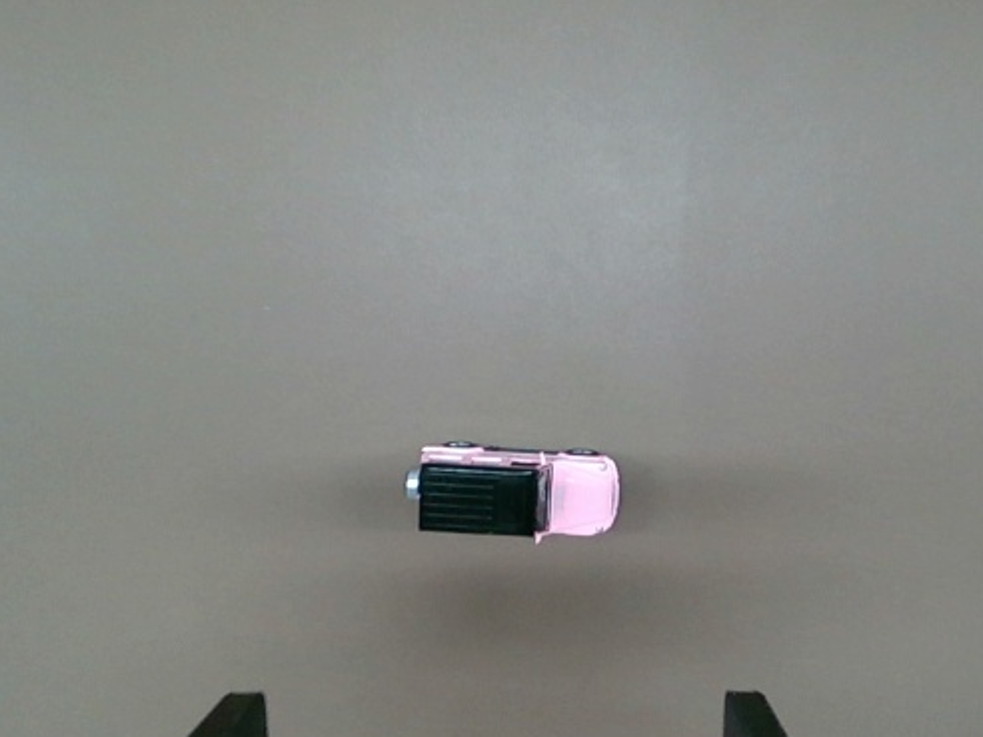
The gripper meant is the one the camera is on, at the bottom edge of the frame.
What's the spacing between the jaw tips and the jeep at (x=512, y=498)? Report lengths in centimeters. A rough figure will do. 31 cm
